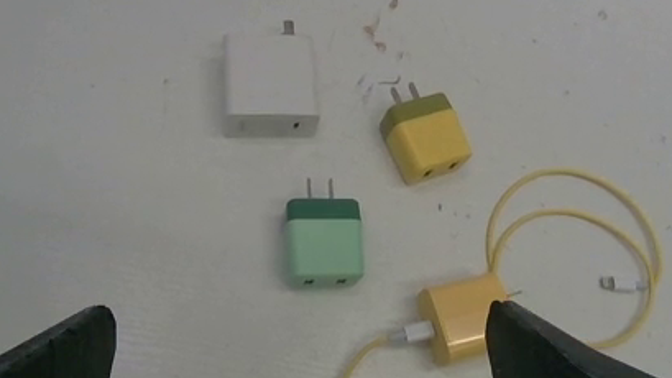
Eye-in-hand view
Relative to the gripper, the yellow charger at (423,135) is on the right.
The distance separating the white charger at (270,69) from the fingertips is 0.253 m.
Only counting the approach direction, the green charger at (324,227) is forward of the fingertip plane by 0.141 m.
The approach-axis offset between the TCP and the yellow charger at (423,135) is 0.203 m.
